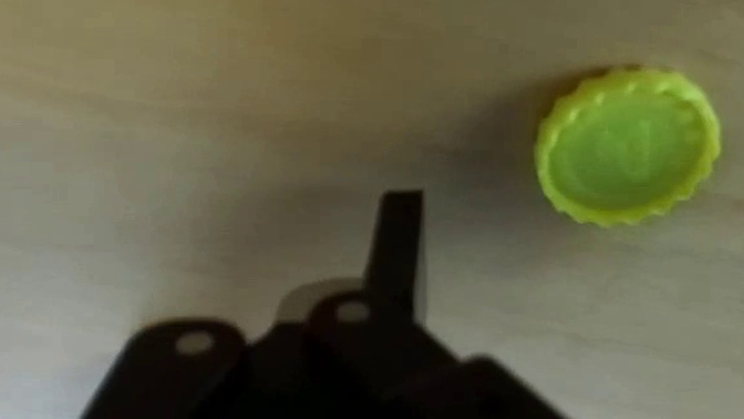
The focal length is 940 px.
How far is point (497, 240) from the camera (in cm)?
17.9
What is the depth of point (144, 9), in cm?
13.8
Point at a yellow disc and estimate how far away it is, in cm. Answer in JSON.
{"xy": [626, 151], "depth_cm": 16.1}
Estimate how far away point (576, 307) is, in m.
0.194
